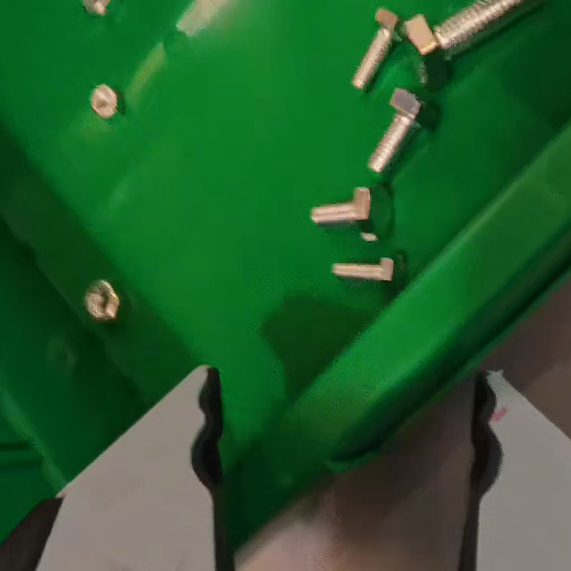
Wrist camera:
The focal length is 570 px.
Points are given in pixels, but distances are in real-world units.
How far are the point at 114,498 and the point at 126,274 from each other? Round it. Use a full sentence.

The real-world distance between the point at 114,498 and the point at 126,274 is approximately 14 centimetres.

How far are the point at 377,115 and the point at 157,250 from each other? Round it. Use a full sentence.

The real-world distance between the point at 377,115 and the point at 157,250 is approximately 9 centimetres.

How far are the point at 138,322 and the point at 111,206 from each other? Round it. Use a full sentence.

The real-world distance between the point at 138,322 and the point at 111,206 is approximately 4 centimetres.

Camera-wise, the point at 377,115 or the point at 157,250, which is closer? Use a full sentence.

Looking at the point at 377,115 and the point at 157,250, what sits nearer the lens is the point at 377,115.

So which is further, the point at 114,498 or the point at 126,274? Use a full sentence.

Checking the point at 114,498 against the point at 126,274, the farther from the camera turns out to be the point at 126,274.

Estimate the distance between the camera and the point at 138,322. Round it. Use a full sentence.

The distance between the lens and the point at 138,322 is 21 centimetres.

